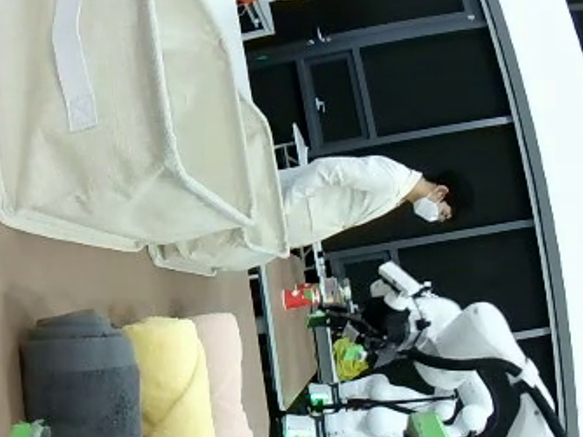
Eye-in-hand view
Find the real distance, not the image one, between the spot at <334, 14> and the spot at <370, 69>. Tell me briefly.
The spot at <334, 14> and the spot at <370, 69> are 0.51 meters apart.
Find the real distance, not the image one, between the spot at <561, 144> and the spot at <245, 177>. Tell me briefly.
The spot at <561, 144> and the spot at <245, 177> are 4.13 meters apart.
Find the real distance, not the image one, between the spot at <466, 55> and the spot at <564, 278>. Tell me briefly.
The spot at <466, 55> and the spot at <564, 278> are 1.79 meters apart.
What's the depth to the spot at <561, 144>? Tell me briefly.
Looking through the camera, the spot at <561, 144> is about 4.26 meters away.
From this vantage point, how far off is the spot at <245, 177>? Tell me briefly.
The camera sees the spot at <245, 177> at a depth of 0.67 meters.
